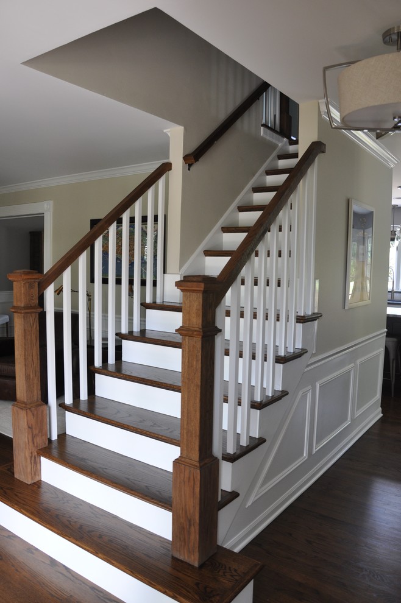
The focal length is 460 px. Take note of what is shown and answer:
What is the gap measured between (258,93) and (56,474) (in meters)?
3.63

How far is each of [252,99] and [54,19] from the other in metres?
2.48

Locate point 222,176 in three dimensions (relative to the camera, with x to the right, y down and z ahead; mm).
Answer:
(184, -1058, 3932)

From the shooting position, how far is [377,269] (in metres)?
4.54

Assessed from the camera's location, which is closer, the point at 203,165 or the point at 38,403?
the point at 38,403

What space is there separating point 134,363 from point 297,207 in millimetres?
1469

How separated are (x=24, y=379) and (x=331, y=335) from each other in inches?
83.7

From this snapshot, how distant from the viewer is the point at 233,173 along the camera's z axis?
4.06 m

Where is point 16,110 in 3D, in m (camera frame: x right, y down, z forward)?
(-1.30, -1.34, 3.26)

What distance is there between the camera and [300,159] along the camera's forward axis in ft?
9.48

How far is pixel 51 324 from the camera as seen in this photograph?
2.59 metres

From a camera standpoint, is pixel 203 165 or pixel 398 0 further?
pixel 203 165

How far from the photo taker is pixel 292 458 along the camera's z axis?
2.94m

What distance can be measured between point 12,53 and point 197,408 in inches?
79.9

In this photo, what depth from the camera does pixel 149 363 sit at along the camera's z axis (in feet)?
10.1

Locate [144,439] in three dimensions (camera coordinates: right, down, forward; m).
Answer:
(-0.29, 0.72, 2.41)

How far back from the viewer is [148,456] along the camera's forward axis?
7.92 ft

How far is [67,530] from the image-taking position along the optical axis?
2.08 meters

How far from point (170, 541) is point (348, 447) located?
7.48 ft

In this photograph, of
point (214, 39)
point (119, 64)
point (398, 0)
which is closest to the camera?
point (398, 0)

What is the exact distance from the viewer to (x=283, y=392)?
2.62 metres

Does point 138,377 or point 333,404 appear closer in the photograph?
point 138,377

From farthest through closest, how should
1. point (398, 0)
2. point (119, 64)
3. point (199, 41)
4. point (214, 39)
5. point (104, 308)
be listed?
point (104, 308) → point (199, 41) → point (119, 64) → point (214, 39) → point (398, 0)
